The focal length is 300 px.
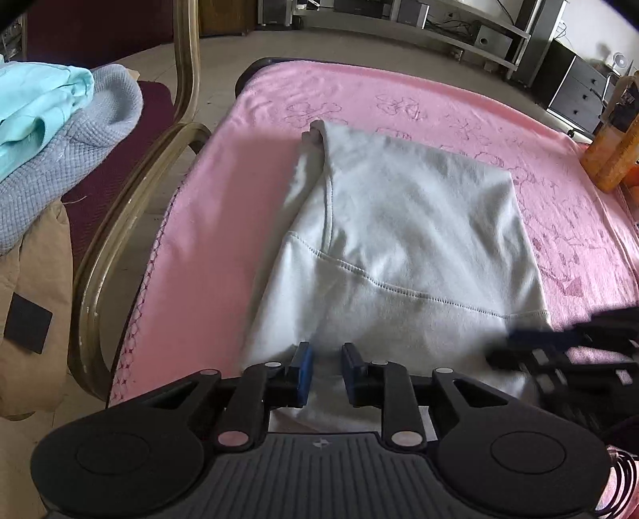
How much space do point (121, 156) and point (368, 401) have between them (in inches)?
9.61

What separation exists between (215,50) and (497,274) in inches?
73.60

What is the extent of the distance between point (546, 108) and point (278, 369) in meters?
2.449

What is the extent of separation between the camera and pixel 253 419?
0.226ft

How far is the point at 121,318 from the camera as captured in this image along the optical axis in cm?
17.1

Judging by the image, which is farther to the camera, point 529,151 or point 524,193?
point 529,151

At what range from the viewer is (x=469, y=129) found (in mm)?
312

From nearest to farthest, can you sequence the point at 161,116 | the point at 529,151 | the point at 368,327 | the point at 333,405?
1. the point at 333,405
2. the point at 368,327
3. the point at 161,116
4. the point at 529,151

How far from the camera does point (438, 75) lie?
1286mm

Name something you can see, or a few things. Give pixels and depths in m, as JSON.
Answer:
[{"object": "chair", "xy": [120, 240], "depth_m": 0.180}, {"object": "folded garment", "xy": [399, 248], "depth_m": 0.192}, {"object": "pink blanket", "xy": [224, 208], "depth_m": 0.209}]

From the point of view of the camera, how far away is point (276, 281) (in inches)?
6.19

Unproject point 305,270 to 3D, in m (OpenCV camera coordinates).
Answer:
(-0.009, -0.008, 0.169)

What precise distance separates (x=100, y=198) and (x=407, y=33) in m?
2.255

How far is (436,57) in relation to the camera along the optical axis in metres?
1.471

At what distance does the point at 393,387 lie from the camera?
0.087 meters

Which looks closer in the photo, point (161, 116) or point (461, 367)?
point (461, 367)

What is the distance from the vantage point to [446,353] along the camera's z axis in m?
0.164

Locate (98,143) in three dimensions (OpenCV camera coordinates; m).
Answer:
(-0.123, -0.077, 0.117)
